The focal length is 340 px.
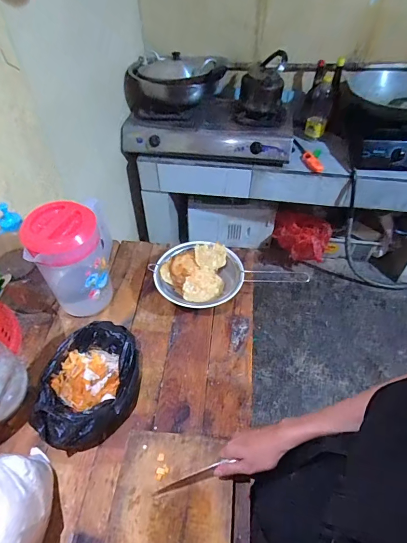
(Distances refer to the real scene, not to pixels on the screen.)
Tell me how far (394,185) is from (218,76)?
952 millimetres

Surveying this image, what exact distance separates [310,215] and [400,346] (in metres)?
0.765

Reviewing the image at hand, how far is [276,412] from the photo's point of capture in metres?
1.353

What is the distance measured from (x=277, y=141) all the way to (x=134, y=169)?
2.146ft

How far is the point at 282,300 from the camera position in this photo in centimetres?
172.4

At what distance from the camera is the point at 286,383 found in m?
1.442

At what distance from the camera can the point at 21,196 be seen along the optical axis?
0.869 m

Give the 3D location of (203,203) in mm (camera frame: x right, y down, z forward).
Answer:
(1, -342, 1734)

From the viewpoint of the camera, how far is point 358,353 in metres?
1.583

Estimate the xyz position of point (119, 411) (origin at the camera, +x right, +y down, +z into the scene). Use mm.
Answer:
(-142, 236, 582)

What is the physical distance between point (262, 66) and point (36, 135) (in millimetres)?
1226

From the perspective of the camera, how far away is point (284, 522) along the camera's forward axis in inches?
15.77

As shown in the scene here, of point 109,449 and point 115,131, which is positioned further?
point 115,131

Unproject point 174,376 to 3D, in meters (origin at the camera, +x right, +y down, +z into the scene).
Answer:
(-0.055, 0.203, 0.664)

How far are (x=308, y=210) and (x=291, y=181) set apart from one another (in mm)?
286

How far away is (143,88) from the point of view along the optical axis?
1.493m

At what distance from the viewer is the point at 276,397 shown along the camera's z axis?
1.399 metres

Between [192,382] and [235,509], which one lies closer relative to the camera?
[235,509]

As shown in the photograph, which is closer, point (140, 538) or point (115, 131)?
point (140, 538)

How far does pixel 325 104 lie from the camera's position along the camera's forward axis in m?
1.658

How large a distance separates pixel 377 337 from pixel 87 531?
5.063 ft

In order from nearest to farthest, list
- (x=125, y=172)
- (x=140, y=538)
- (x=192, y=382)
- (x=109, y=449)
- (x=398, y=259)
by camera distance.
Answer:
1. (x=140, y=538)
2. (x=109, y=449)
3. (x=192, y=382)
4. (x=125, y=172)
5. (x=398, y=259)

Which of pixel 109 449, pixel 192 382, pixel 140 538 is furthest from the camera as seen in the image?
pixel 192 382
